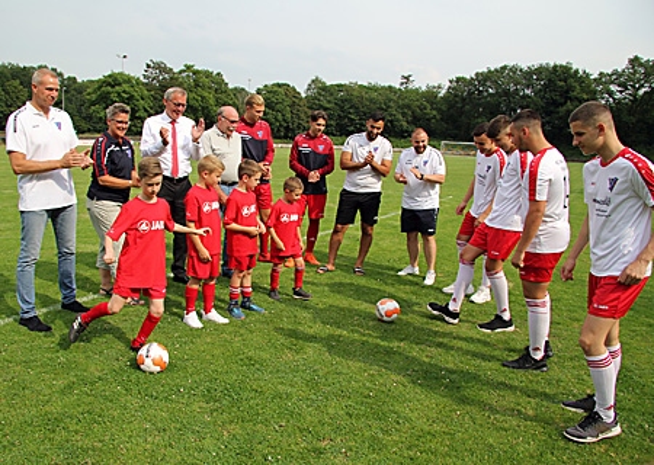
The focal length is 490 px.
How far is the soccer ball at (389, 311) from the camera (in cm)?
582.0
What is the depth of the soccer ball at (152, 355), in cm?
435.9
